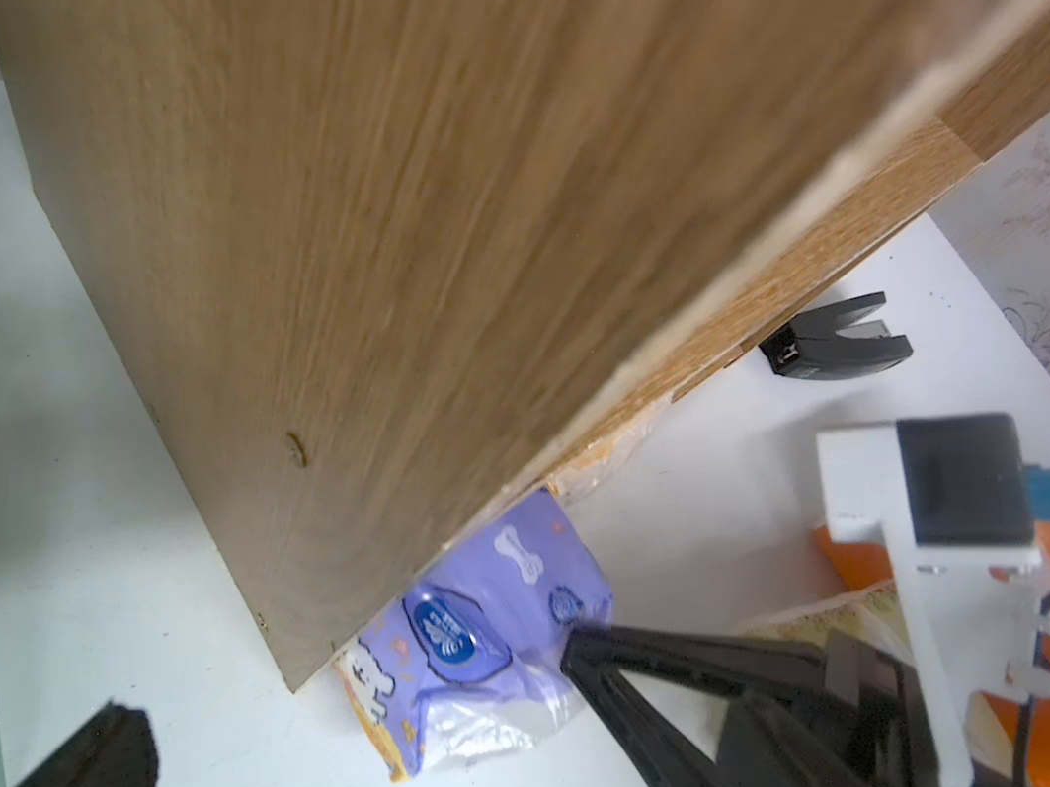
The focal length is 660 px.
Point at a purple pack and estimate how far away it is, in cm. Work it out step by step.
Pixel: (449, 669)
Edges: (367, 732), (600, 573)
Size in the image = sqrt((600 - 367)^2 + (732 - 573)^2) = 282 px
Real size: about 10.0 cm
Distance = focal length * real size / size in the image = 660 * 10.0 / 282 = 23.4 cm
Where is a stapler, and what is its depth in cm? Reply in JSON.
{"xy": [825, 345], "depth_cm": 43.4}
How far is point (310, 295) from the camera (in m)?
0.111
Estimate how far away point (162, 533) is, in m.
0.283
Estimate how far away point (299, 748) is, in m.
0.261
